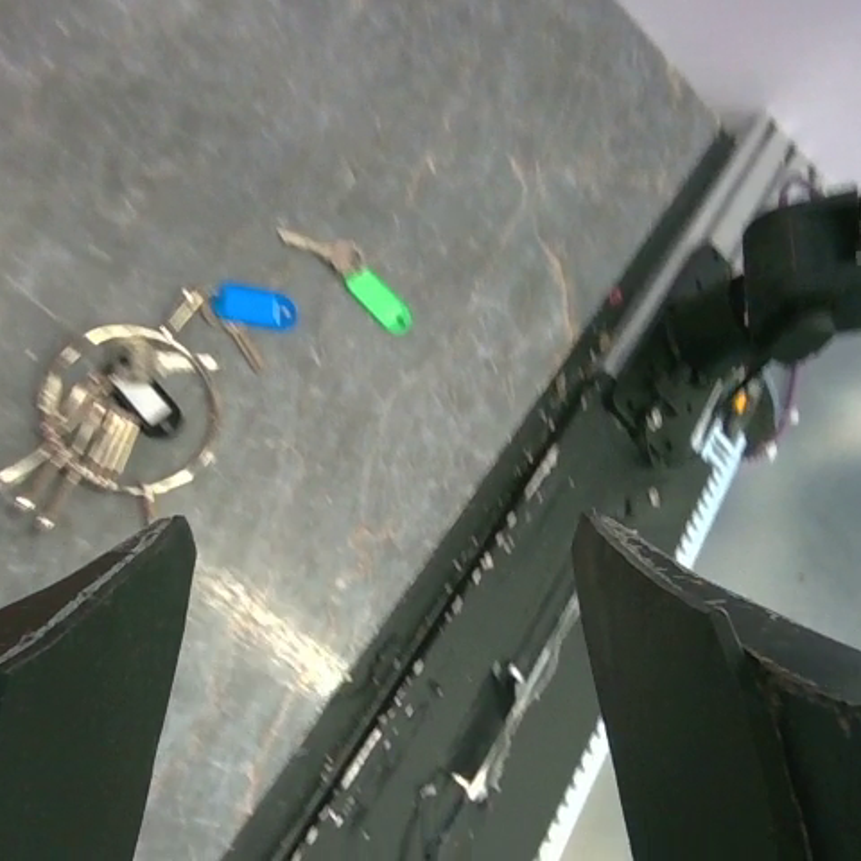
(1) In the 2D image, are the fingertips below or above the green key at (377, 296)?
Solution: In the 2D image, the fingertips are below the green key at (377, 296).
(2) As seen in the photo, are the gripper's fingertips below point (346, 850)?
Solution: No.
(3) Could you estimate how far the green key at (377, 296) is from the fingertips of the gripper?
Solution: That's about 328 mm.
